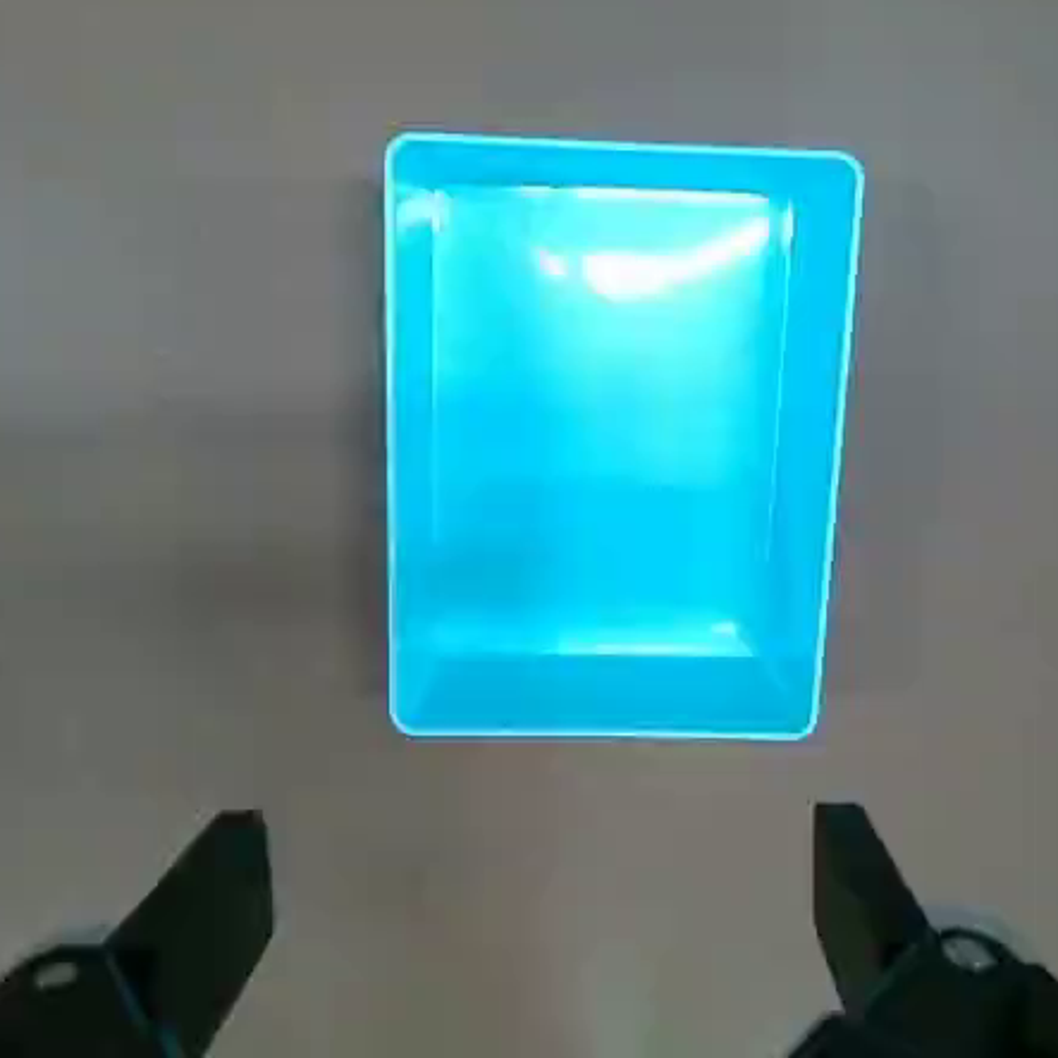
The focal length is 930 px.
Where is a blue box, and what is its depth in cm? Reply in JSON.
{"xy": [610, 438], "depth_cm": 58.2}
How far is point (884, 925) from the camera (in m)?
0.105
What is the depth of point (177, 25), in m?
0.523
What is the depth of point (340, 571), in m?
0.592
